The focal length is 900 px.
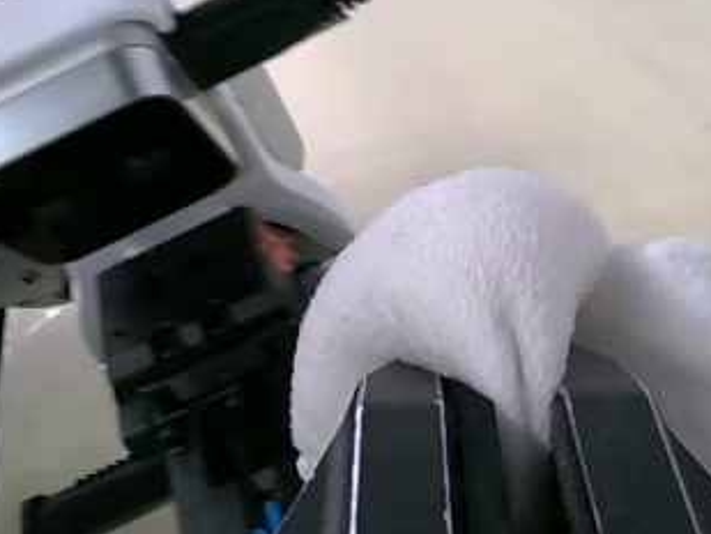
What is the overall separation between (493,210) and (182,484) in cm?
9.3

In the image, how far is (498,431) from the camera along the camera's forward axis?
7.3 centimetres

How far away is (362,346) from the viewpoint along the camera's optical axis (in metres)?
0.09

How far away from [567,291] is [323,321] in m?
0.03

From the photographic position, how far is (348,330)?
0.09 metres

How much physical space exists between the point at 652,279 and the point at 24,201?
0.10 m

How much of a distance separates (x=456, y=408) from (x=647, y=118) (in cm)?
28.7

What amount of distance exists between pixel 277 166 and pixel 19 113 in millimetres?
63

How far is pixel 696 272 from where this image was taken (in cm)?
9.8

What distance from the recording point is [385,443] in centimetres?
6.9

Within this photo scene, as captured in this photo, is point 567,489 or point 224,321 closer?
point 567,489

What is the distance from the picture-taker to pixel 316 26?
0.18 m

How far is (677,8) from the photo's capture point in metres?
0.39

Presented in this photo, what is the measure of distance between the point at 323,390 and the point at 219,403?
0.236ft

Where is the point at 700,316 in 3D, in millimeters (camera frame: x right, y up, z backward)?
(37, -5, -94)

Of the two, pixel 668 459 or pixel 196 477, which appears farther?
pixel 196 477

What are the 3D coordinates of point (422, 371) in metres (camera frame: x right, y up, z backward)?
(0.006, -0.009, -0.082)

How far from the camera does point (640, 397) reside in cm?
7.5

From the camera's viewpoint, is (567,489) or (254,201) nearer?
(567,489)

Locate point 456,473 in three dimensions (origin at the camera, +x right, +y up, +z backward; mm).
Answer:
(8, -15, -67)

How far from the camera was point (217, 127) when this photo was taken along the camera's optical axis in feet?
0.53
